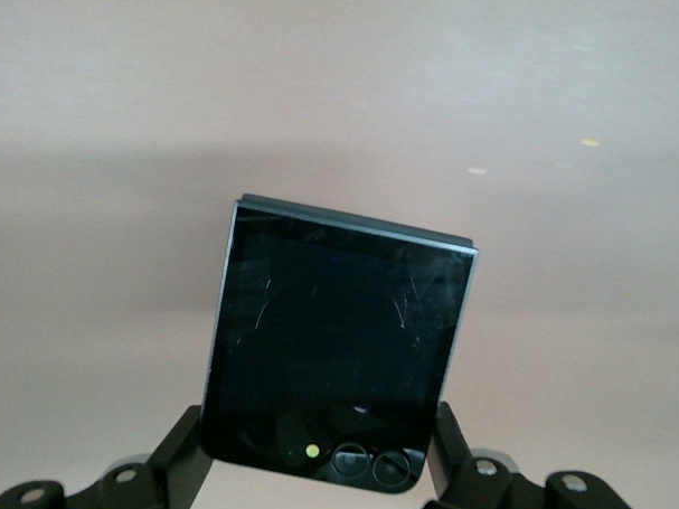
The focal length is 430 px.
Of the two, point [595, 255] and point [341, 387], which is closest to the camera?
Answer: Point [341, 387]
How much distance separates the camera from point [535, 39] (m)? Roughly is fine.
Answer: 0.29 m
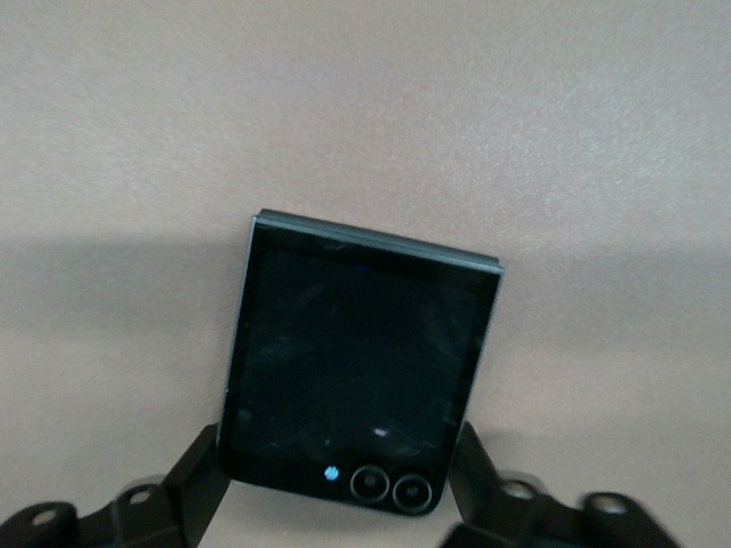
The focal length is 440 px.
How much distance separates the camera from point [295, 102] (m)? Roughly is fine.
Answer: 0.13 m
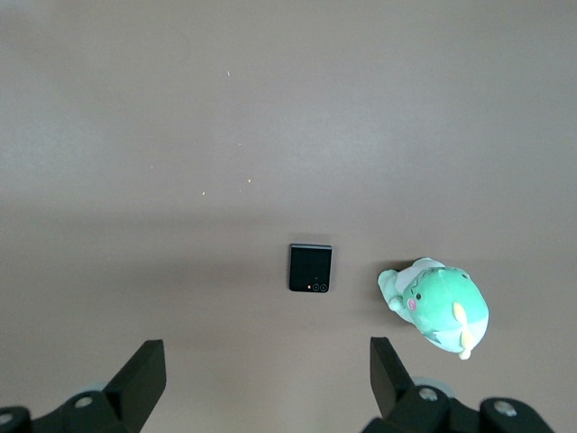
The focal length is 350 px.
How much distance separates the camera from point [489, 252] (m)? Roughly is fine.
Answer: 0.61 m
